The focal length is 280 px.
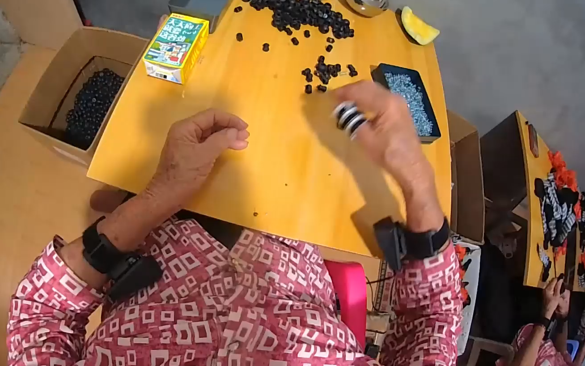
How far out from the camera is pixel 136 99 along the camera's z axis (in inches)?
12.85

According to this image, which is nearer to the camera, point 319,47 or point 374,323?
point 319,47

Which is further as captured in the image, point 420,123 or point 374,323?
point 374,323

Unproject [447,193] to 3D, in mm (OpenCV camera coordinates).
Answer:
(301, 22, 469)

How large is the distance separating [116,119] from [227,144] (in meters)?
0.165

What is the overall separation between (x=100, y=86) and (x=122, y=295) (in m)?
0.785

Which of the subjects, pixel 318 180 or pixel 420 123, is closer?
pixel 318 180

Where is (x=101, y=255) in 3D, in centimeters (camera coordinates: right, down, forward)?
(-19.2, 7.7, 22.6)

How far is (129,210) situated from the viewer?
0.242 meters

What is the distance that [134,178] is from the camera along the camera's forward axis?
304 mm

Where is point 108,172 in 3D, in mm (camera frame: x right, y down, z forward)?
(-230, -13, 290)

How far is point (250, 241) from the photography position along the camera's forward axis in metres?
0.328

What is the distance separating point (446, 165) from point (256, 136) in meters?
0.379

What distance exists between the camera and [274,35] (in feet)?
1.412

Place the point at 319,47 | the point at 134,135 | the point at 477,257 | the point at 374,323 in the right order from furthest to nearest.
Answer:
1. the point at 477,257
2. the point at 374,323
3. the point at 319,47
4. the point at 134,135

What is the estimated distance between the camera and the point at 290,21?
1.465 ft

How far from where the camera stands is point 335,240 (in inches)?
14.72

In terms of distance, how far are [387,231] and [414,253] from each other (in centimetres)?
4.5

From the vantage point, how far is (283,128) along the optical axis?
1.278 feet

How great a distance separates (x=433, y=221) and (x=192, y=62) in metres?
0.388

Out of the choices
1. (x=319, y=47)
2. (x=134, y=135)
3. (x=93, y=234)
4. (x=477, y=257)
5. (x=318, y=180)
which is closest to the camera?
(x=93, y=234)

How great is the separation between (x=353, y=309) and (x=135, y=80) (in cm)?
46.2

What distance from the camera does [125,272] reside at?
0.249 meters
